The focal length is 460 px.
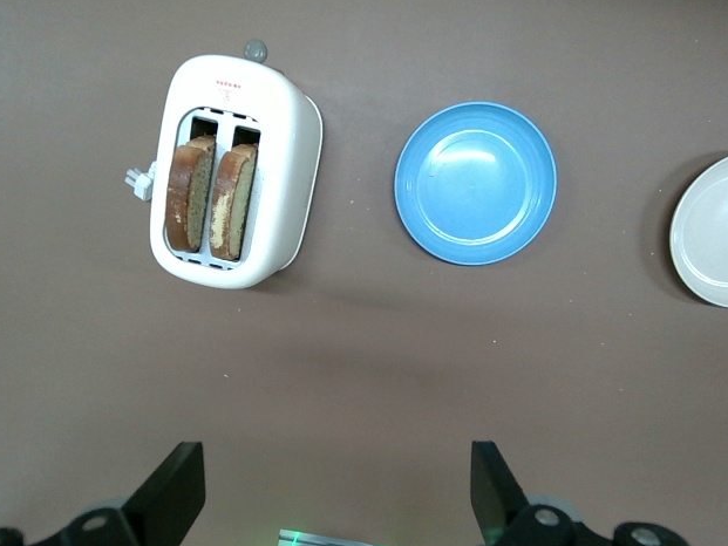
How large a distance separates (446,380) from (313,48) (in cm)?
46.8

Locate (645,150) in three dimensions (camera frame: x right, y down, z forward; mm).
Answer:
(353, -154, 565)

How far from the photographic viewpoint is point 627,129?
562 millimetres

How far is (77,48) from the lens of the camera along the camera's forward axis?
578 mm

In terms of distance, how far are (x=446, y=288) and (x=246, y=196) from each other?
301 millimetres

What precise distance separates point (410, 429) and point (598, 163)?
0.436 m

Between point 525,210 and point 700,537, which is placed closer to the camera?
point 525,210

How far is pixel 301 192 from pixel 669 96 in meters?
0.464

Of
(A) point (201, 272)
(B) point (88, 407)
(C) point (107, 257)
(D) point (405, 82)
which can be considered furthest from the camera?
(B) point (88, 407)

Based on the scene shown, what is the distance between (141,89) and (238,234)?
302 millimetres

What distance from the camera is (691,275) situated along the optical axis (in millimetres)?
572

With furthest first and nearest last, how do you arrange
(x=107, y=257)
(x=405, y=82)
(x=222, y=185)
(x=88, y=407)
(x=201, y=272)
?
(x=88, y=407), (x=107, y=257), (x=405, y=82), (x=201, y=272), (x=222, y=185)

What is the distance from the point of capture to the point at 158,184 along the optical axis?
437 millimetres

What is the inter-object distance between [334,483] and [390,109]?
0.533 meters

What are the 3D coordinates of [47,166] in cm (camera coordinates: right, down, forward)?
(-42.3, -14.2, 60.7)

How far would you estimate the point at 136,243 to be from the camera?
619 mm

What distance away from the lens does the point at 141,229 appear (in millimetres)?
615

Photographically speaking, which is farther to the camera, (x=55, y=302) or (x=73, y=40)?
(x=55, y=302)

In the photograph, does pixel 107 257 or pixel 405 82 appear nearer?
pixel 405 82

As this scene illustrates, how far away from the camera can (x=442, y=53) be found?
1.828 ft

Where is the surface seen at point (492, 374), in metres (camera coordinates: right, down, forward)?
(0.179, 0.141, 0.626)

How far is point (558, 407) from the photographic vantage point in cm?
63.0

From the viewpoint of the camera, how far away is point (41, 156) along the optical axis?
0.605m
